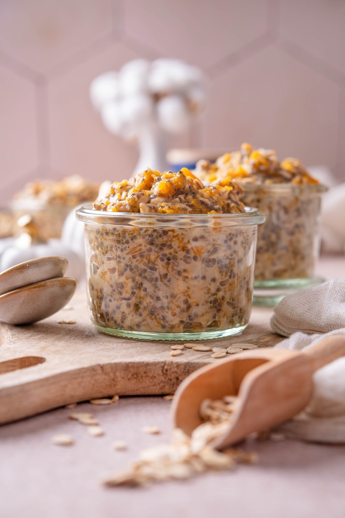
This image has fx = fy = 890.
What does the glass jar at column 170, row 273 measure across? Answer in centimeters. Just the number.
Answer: 9.3
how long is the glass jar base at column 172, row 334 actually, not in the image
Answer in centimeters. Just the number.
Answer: 8.1
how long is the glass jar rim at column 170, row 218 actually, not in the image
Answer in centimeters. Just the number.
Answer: 10.5
